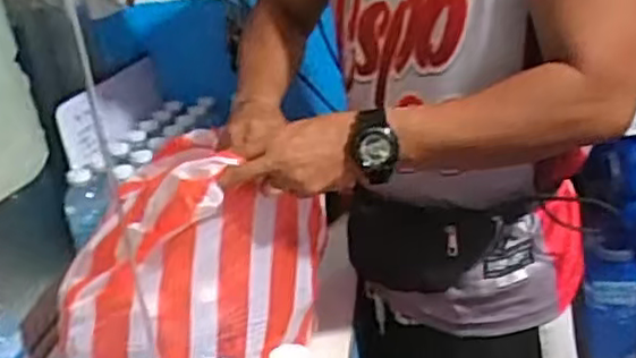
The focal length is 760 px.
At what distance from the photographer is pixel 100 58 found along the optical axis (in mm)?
1342

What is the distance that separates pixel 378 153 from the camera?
75.5 centimetres

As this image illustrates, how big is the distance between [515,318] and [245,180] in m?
0.411

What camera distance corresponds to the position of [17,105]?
1093 mm

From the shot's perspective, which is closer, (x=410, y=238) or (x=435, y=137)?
(x=435, y=137)

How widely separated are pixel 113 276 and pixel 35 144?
39.9 cm

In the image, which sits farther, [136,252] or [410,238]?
[410,238]

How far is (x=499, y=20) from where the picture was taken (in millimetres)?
832

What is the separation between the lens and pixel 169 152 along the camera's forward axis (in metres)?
1.074

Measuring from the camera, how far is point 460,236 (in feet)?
3.049

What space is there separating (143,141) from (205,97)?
0.205 metres

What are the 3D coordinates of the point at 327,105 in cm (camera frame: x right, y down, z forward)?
(1.9, -14.0, 148.7)

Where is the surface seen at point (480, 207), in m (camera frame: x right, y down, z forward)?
(0.199, 0.035, 0.923)

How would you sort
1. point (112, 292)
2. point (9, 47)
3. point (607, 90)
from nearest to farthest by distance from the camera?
1. point (607, 90)
2. point (112, 292)
3. point (9, 47)

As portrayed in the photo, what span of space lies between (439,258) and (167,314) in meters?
0.340

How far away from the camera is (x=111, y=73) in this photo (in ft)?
4.529

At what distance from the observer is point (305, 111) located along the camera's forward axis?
148.1 centimetres

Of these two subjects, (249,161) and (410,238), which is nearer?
(249,161)

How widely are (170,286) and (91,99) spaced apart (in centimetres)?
58.1

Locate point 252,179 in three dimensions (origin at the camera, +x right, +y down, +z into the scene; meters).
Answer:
(-0.065, 0.001, 0.778)

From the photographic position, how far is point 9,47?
1.127 m

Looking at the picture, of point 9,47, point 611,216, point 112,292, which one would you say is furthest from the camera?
point 611,216

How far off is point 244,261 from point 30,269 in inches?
13.74
